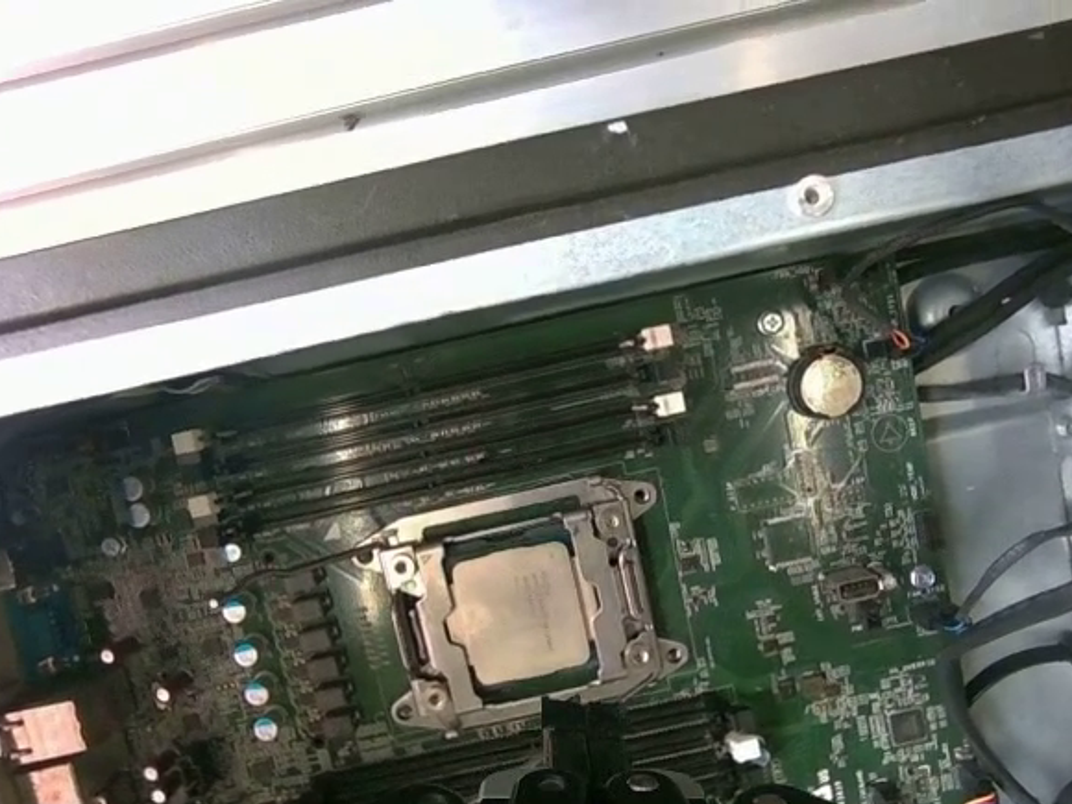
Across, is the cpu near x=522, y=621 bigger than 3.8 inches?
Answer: no
